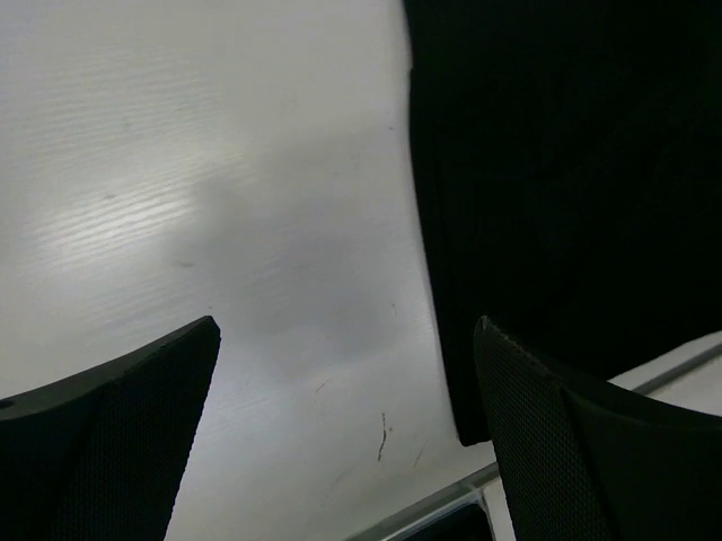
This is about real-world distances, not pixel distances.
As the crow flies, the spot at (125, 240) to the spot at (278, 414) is 15.3 cm.
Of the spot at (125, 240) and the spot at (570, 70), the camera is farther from the spot at (570, 70).
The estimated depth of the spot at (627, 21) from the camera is 34.5 cm.
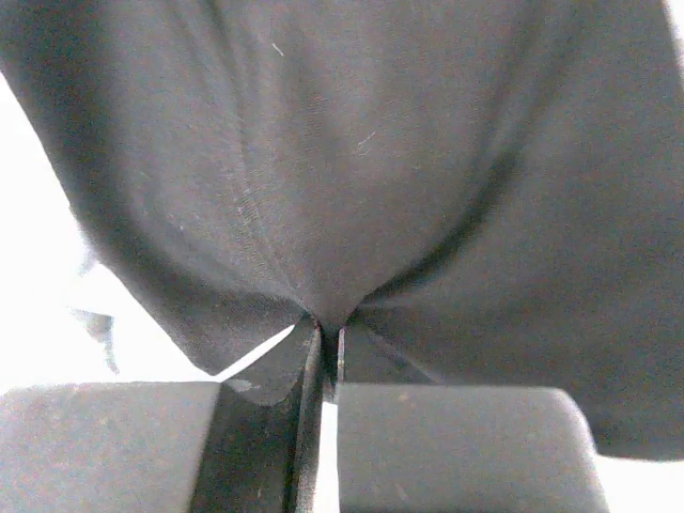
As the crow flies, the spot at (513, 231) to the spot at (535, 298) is 2.9 cm.
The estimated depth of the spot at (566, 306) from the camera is 17.0 cm.
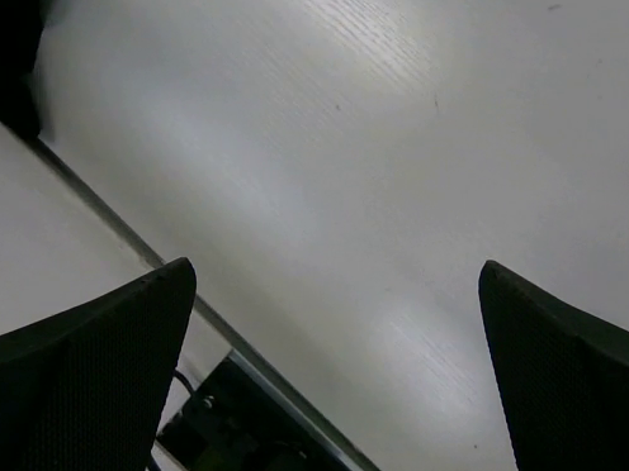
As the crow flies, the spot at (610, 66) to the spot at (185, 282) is 30.5 cm.
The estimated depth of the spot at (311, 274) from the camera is 39.6 cm.
